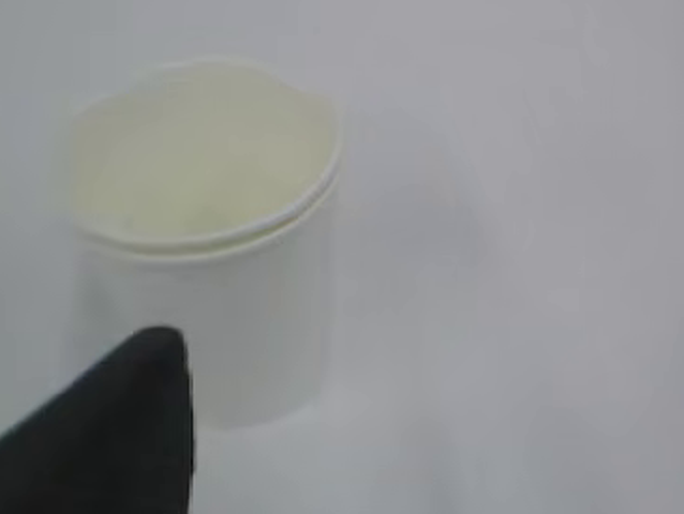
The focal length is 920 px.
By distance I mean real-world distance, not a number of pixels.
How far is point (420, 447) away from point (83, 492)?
193mm

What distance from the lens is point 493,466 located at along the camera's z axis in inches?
10.71

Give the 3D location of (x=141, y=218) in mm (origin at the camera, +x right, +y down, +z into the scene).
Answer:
(-52, -10, 248)

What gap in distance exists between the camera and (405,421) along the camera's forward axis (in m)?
0.28

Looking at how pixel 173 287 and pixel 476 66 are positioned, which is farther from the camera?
pixel 476 66

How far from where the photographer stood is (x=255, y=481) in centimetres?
27.6

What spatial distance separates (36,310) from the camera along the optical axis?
328mm

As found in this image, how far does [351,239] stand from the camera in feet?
1.11

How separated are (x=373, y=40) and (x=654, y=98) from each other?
5.23 inches

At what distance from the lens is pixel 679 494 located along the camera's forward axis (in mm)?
261

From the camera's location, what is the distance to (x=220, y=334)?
0.25 meters

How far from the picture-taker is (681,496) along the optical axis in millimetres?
260

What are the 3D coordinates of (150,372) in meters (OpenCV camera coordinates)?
(-0.021, 0.013, 0.109)

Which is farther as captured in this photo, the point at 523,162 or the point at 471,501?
the point at 523,162

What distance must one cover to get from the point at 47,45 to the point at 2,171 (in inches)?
3.51

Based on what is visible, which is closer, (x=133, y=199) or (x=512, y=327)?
(x=133, y=199)

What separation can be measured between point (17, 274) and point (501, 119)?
0.19 meters

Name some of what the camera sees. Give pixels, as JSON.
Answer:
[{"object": "cup", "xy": [208, 239]}]
